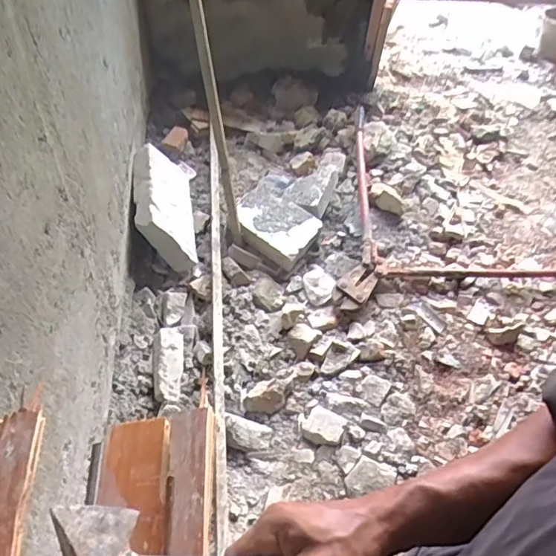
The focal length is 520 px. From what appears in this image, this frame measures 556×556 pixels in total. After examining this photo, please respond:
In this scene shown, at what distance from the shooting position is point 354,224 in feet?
5.67

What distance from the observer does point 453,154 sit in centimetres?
199.7

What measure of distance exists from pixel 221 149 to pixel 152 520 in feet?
4.13

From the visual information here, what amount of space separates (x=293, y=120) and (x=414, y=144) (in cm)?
47.6

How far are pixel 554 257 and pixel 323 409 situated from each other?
100.7 cm

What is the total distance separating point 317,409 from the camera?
1.33 m

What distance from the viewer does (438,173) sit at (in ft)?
6.28

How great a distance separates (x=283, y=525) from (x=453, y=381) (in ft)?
3.97

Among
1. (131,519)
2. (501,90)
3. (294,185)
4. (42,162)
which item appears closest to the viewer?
(131,519)

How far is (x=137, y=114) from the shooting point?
1.78 meters

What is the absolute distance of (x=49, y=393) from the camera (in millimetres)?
863

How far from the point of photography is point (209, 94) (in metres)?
1.47

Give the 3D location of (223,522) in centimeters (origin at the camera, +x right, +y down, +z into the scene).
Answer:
(-12.3, 55.2, 116.8)

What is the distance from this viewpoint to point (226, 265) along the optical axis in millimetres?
1605

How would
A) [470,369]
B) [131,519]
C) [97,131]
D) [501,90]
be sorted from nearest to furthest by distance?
[131,519] → [97,131] → [470,369] → [501,90]

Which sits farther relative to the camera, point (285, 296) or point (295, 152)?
point (295, 152)

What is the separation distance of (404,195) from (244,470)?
1069 mm

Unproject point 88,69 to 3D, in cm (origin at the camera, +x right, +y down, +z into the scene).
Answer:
(-42.6, -47.0, 116.9)

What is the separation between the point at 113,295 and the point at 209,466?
3.132ft

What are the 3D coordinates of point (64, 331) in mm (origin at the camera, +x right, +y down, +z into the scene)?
(-387, 96, 940)

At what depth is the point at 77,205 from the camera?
1043 millimetres

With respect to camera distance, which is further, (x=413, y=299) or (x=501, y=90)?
(x=501, y=90)

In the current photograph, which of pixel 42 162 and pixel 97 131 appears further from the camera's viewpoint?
pixel 97 131
